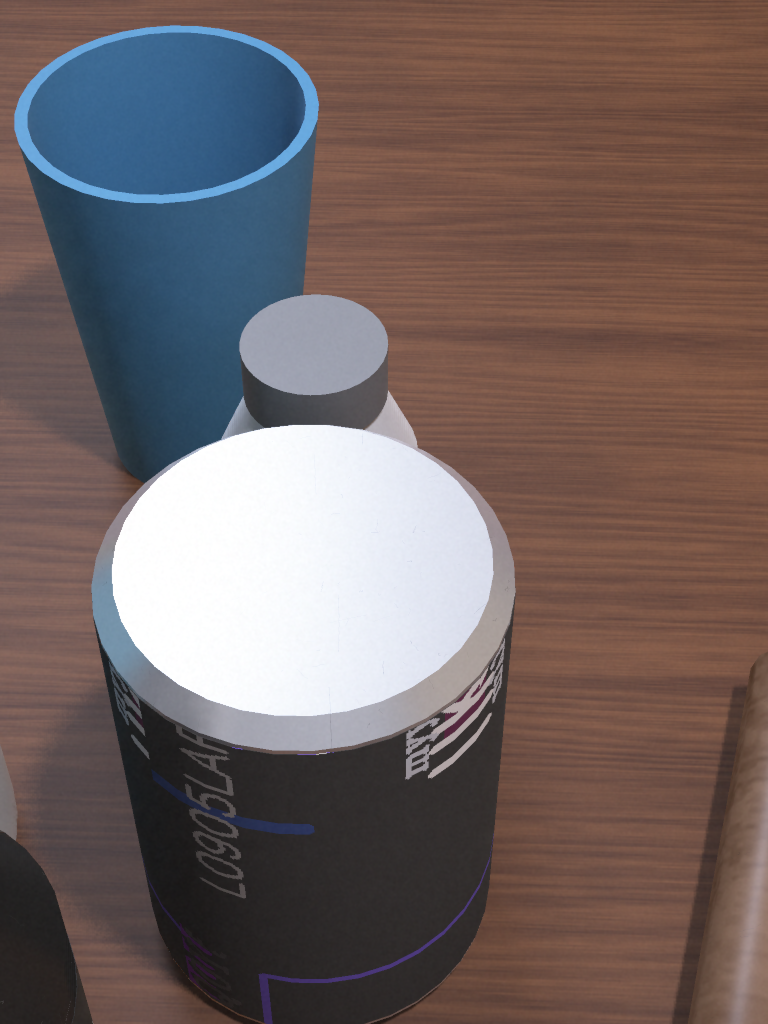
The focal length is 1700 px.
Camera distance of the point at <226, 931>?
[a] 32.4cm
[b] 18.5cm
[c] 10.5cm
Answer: [a]
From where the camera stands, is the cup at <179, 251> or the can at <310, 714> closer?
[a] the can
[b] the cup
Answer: [a]
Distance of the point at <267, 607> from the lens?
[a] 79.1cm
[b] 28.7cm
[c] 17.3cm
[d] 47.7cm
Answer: [b]
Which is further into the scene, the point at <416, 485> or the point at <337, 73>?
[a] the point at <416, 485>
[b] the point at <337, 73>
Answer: [b]
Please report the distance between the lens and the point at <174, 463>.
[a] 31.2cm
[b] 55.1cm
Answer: [a]
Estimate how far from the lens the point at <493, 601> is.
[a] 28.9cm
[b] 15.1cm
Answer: [a]
